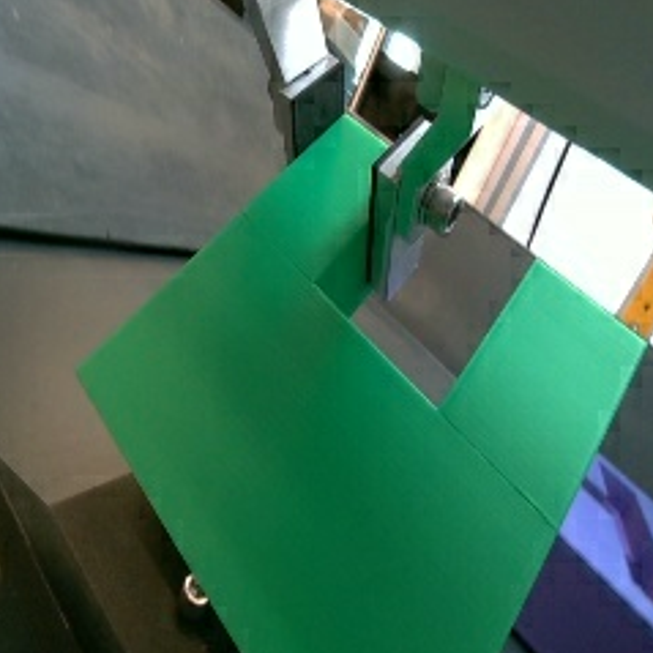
Looking at this photo, what's the depth of pixel 36,12, in inches? Number only.
10.5
Identify the one closer to the camera: pixel 547,340 or pixel 550,121.
pixel 550,121
what is distance of pixel 25,381 to the camera
[inches] Number only.
7.1
What's the depth of pixel 531,39 in this frame, in inches? Number only.
2.4
Find which of pixel 493,217 and pixel 370,457 lies farther from the camera.
pixel 493,217
Can you estimate how far pixel 547,340 is from pixel 36,12, in inches? Number only.
12.8
Taking depth into account, what's the distance between pixel 531,39 and pixel 493,217, in inches? Number only.
23.6
